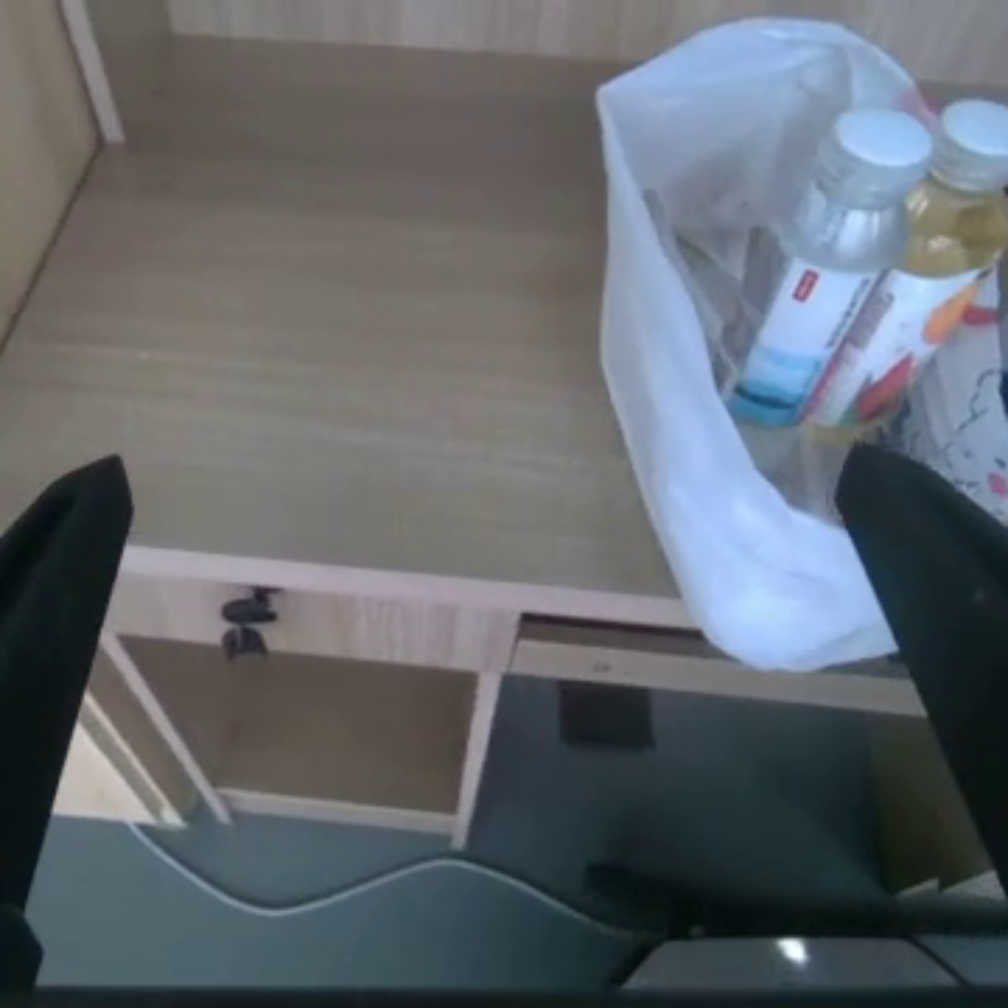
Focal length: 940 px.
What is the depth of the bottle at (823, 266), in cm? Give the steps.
Real span ≈ 5.0 cm
Edges: (764, 229), (866, 293)
Span in the image = sqrt((866 - 764)^2 + (293 - 229)^2) = 120 px
Distance = focal length * real span / span in the image = 940 * 5.0 / 120 = 39.2 cm
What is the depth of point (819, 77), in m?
0.515
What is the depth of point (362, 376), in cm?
53.6
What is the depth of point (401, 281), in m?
0.579
